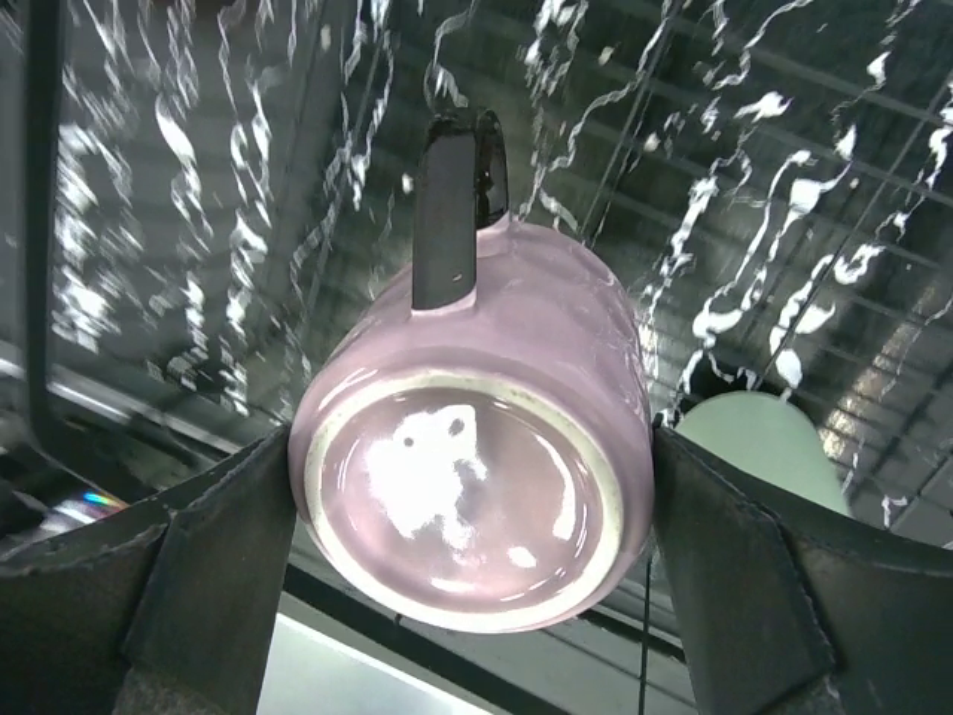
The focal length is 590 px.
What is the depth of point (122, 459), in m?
0.47
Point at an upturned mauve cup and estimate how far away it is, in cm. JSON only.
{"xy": [492, 522], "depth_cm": 12.4}
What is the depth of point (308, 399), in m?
0.12
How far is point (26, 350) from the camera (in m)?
0.25
